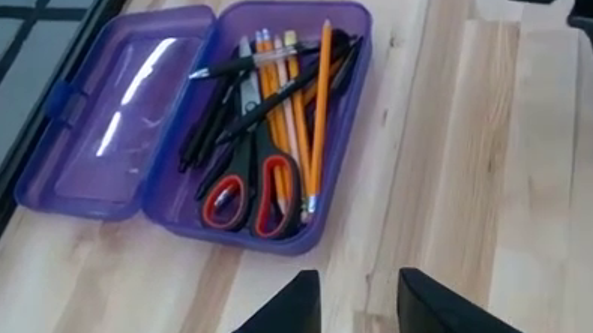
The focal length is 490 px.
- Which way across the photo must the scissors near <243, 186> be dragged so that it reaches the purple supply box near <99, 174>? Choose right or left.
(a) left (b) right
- a
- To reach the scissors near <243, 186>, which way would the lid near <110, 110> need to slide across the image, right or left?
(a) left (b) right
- b
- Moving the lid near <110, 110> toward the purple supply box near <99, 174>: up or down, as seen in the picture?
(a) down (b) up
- a
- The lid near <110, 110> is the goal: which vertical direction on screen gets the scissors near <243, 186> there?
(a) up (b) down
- a
